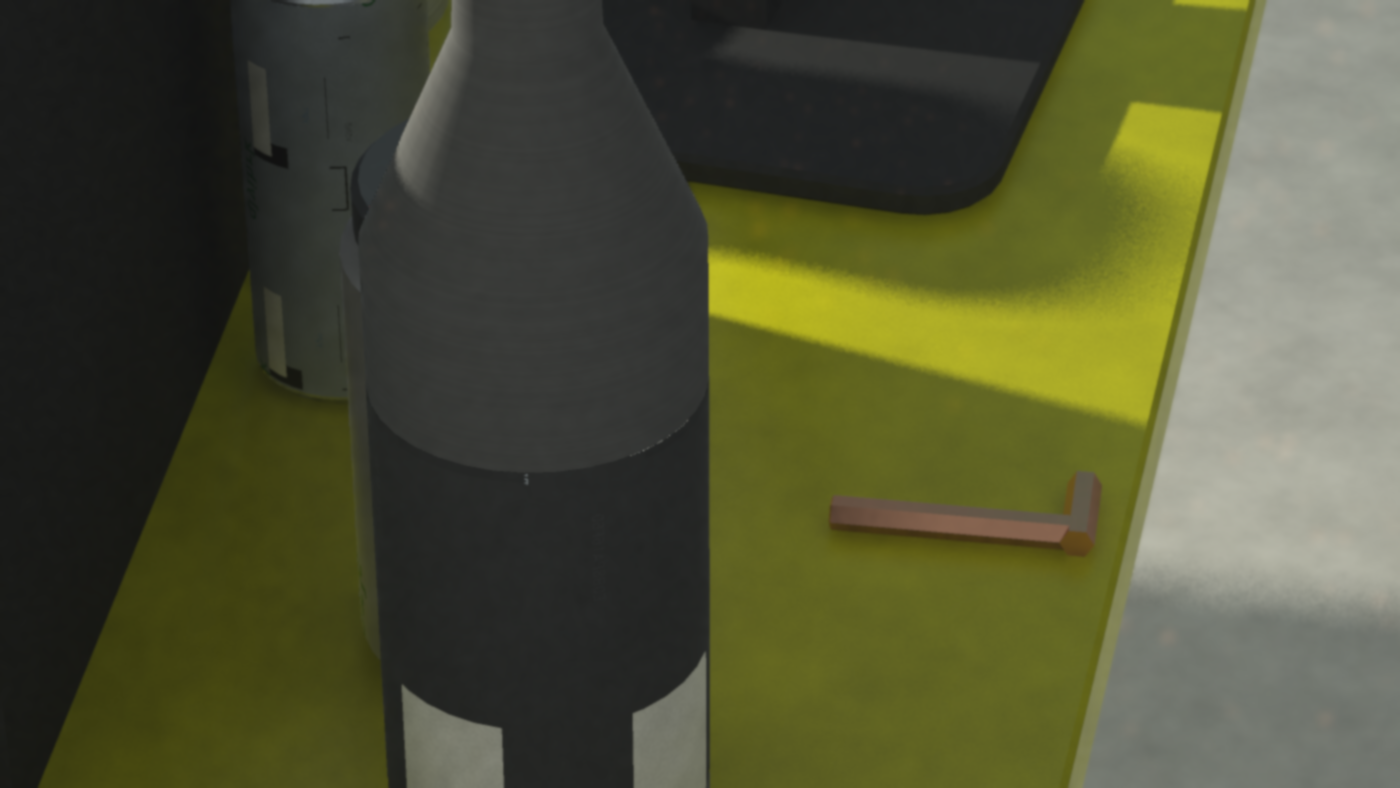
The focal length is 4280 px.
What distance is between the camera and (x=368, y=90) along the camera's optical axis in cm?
114.8

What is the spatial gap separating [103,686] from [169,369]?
111mm

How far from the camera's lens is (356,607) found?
3.697 ft

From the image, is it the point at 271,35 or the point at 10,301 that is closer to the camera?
the point at 10,301

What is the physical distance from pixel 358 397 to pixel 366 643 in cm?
8.6

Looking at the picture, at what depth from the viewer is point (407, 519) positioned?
93.8cm

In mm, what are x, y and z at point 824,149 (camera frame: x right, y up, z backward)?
(38, 74, -1303)

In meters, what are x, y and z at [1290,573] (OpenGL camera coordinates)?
(0.345, -0.105, -2.503)

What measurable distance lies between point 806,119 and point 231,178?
0.621ft

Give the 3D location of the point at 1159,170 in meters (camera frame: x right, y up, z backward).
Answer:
(0.141, 0.068, -1.311)

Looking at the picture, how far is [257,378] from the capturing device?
1217 mm

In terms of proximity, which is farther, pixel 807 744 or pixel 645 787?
pixel 807 744

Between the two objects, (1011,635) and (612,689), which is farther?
(1011,635)

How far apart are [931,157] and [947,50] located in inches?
2.62

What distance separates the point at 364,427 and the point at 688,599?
0.134 meters

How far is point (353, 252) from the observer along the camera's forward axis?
1.045 metres

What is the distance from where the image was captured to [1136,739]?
2.374 metres

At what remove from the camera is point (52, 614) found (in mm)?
1067

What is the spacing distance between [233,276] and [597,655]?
1.090 ft

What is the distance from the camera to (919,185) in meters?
1.285

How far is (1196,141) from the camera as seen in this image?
132.6 centimetres
